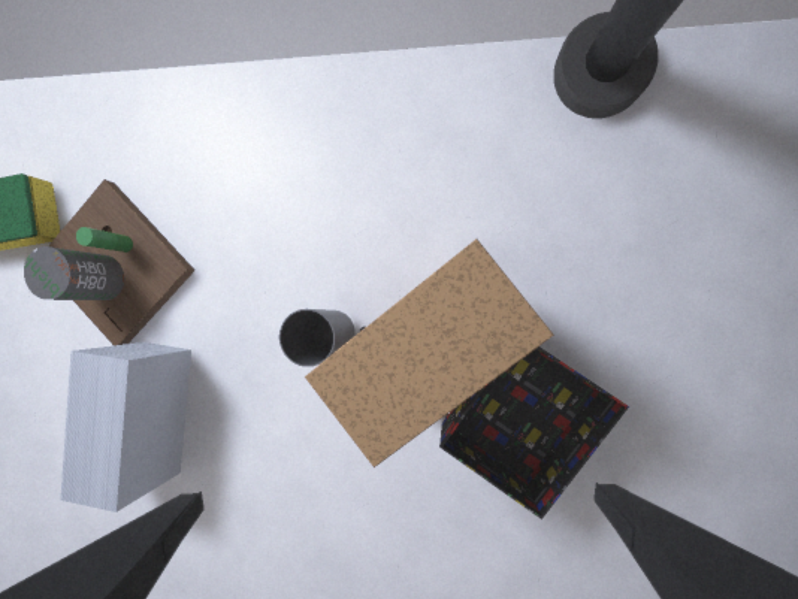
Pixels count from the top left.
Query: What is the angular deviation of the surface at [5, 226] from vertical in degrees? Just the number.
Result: 90
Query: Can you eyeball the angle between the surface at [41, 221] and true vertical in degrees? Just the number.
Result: 1
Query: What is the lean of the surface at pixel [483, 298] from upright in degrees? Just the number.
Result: 90
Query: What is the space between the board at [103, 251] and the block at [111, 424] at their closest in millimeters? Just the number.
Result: 13
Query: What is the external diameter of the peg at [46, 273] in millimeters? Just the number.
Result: 53
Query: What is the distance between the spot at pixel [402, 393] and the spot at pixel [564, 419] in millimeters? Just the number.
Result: 238
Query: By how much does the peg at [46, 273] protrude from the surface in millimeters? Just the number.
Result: 63
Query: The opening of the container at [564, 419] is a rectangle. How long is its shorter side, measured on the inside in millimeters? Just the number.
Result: 105
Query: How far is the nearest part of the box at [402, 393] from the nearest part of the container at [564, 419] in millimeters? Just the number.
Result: 5
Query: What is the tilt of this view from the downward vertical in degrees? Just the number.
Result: 8
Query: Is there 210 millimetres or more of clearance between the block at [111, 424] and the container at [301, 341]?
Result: no
